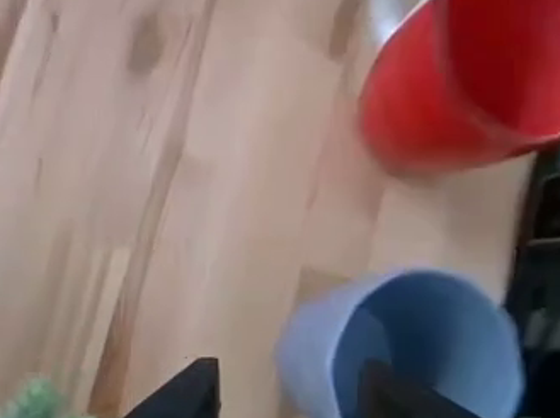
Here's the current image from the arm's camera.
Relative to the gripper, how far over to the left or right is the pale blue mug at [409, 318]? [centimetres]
right by 7.0 cm
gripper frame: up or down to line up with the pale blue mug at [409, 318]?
down
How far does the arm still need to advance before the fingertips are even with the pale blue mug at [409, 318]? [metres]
0.154 m
